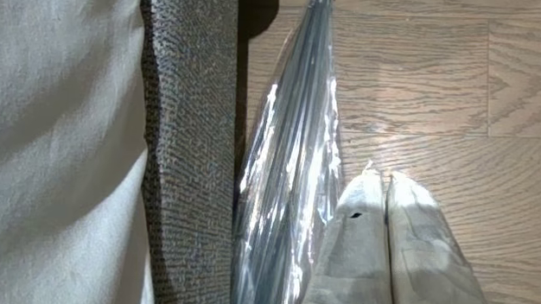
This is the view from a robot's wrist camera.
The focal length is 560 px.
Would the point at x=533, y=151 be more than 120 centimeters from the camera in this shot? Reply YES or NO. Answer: NO
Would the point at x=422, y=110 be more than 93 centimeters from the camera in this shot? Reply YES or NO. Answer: NO
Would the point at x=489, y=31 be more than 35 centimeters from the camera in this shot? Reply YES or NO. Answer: YES
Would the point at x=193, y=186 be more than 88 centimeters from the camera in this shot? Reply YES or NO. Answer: NO
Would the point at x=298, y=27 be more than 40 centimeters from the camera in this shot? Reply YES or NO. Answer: YES
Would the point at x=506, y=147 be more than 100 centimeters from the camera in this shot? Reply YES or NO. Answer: NO
